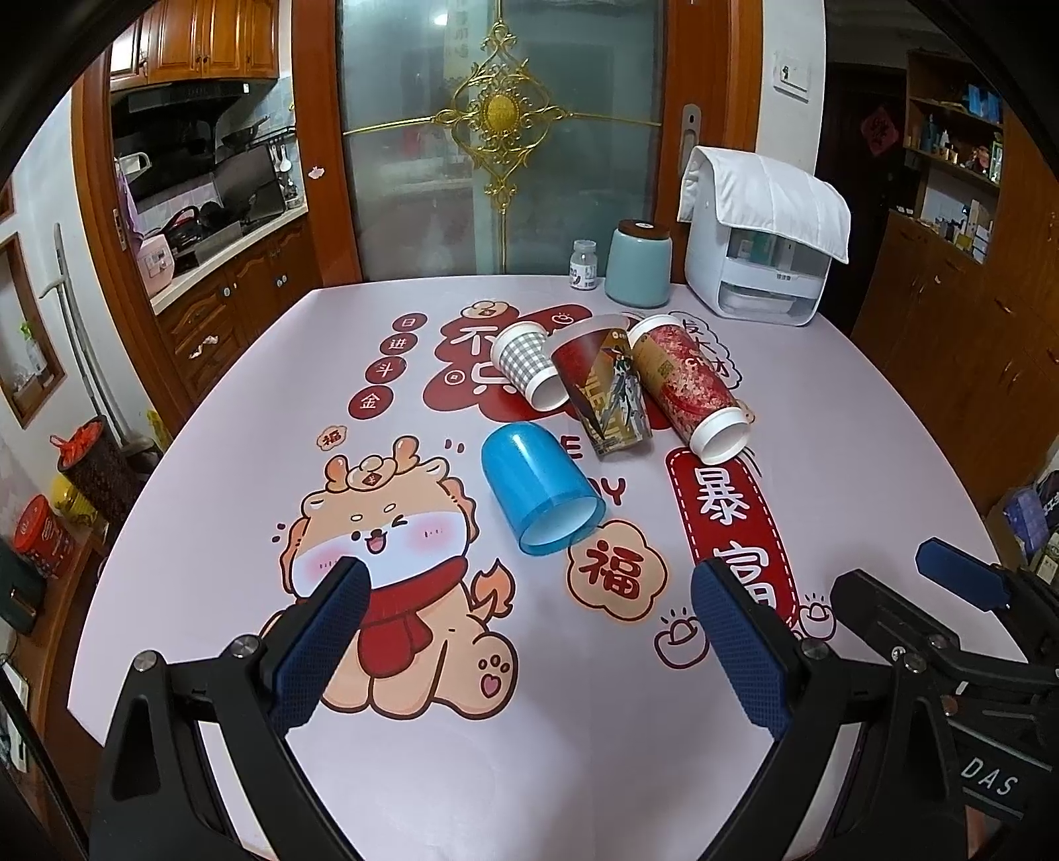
[request] Write the position of the small white bottle relative to the camera as x, y, z, in centimeters, using the axes x forward, y right, z down.
[reply] 66.1, 10.1, -32.3
[request] Can you work out the 3D position of the blue plastic cup relative to the camera? Please use x forward, y right, z down and give the numbers in centimeters.
[reply] 29.6, 0.8, 2.9
[request] pos of the teal canister relative to cam, x forward, y right, z down, in centimeters
[reply] 59.1, 18.1, -29.9
